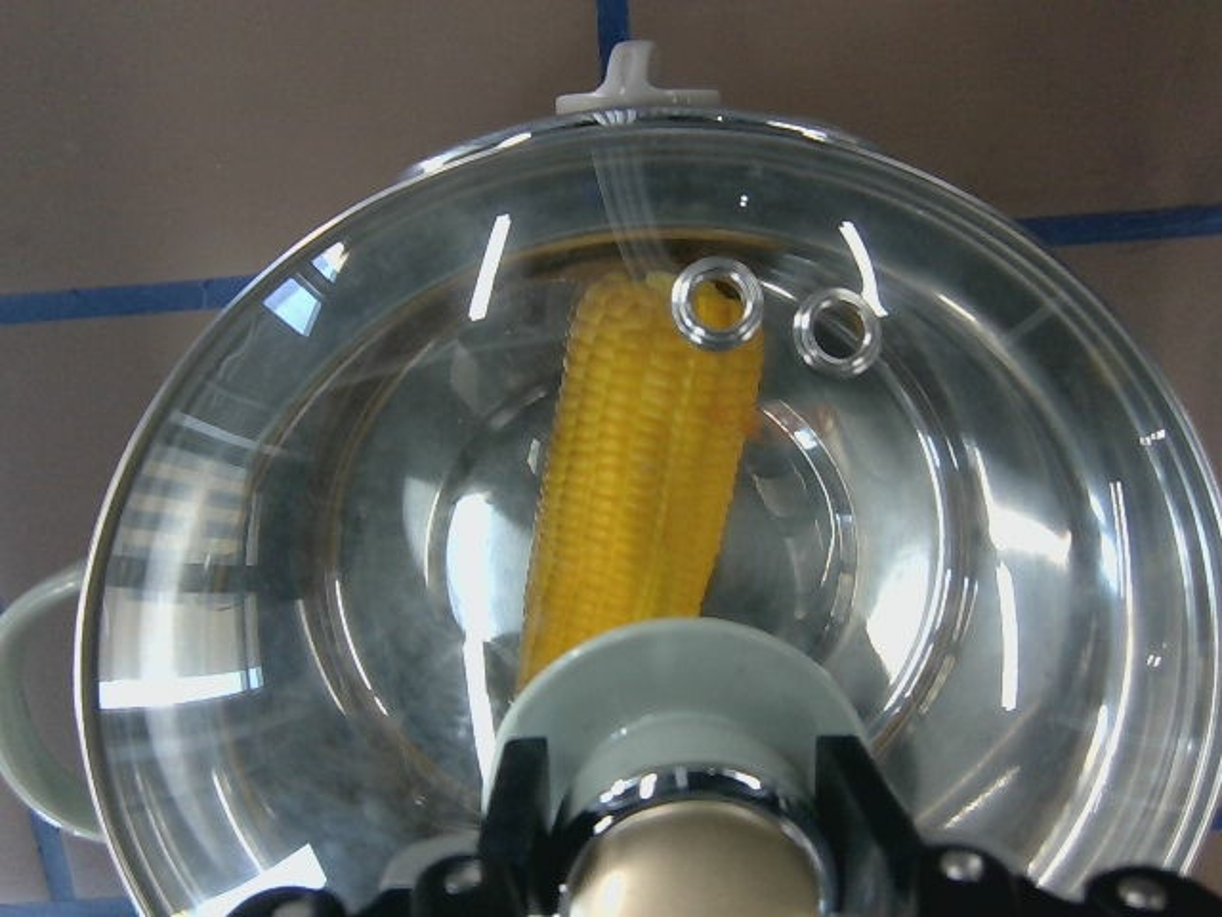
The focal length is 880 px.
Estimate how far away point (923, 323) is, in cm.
20.3
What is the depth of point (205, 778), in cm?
19.9
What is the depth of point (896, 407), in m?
0.246
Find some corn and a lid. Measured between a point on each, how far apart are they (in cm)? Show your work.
Corn: at (655, 411), depth ≈ 21.3 cm
Lid: at (974, 516), depth ≈ 24.2 cm
Difference in the image plane ≈ 9.3 cm
Depth difference = 24.2 - 21.3 = 2.9 cm
Total distance = √(difference in the image plane² + depth difference²) = √(9.3² + 2.9²) = 9.7 cm
